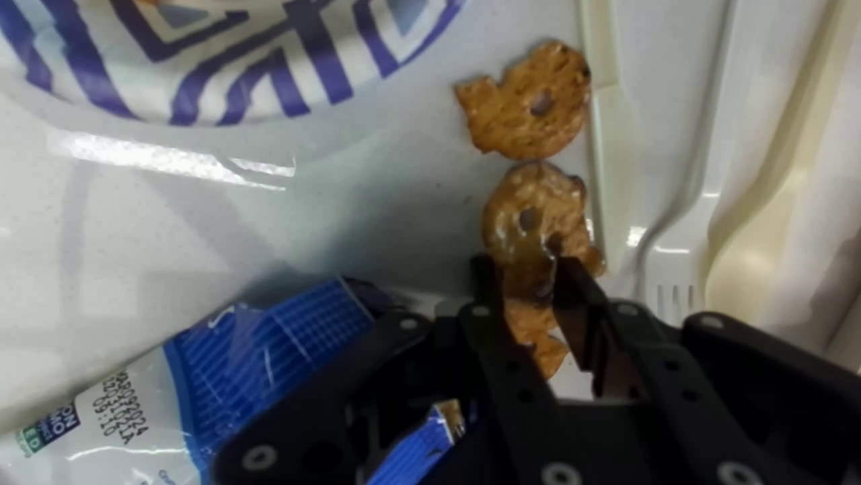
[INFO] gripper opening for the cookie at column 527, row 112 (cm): 4.1
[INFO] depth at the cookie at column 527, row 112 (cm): 15.6
